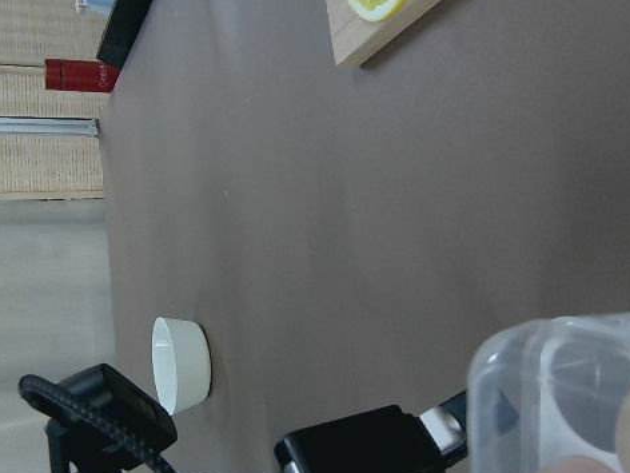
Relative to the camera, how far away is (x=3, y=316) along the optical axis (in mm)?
1827

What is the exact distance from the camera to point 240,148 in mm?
609

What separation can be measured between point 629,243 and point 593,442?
8.1cm

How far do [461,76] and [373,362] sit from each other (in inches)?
7.68

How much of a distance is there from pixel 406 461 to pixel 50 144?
195.9 centimetres

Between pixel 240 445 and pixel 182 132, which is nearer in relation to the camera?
pixel 240 445

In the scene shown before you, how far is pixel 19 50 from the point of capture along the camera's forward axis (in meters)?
1.897

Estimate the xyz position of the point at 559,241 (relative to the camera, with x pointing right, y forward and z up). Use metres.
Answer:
(0.107, 0.273, -0.002)

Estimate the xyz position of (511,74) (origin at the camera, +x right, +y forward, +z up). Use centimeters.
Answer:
(9.2, 29.0, 7.6)

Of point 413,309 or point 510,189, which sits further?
point 413,309

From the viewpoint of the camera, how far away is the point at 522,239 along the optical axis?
0.955 feet

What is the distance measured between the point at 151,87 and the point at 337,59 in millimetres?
603

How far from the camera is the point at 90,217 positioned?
1.981 m

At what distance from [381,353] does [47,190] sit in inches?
69.90

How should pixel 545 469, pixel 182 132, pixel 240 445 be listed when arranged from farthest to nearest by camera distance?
pixel 182 132 → pixel 240 445 → pixel 545 469

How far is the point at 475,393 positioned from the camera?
25.0 cm

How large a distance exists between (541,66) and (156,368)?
64.1 centimetres

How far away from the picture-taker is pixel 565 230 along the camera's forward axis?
0.269 m

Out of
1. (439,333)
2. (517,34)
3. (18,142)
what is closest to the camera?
(517,34)

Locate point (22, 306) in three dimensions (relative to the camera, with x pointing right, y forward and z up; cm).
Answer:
(-89.0, 185.4, -21.3)

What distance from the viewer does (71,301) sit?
1.924 meters

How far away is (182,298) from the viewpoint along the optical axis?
0.835 metres

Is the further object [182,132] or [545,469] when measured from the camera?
[182,132]
